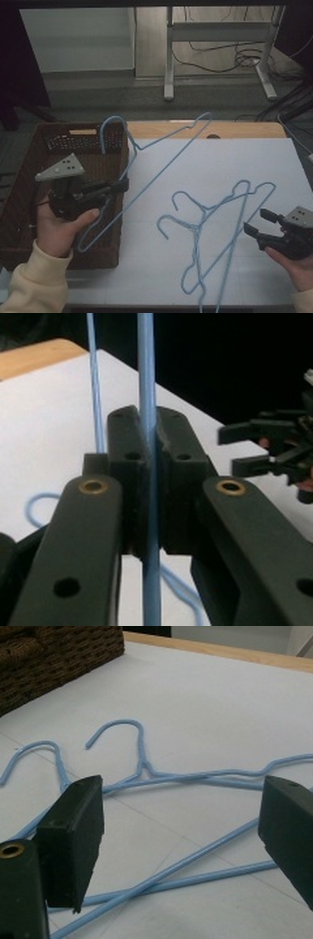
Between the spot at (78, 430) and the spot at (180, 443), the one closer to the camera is the spot at (180, 443).
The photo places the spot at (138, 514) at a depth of 3.6in.
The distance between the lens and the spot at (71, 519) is 2.6in.
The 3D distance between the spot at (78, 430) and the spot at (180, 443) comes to 15.8in.
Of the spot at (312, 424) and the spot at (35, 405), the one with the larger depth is the spot at (35, 405).
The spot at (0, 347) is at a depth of 69.3in.
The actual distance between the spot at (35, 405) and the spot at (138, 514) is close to 17.4in.
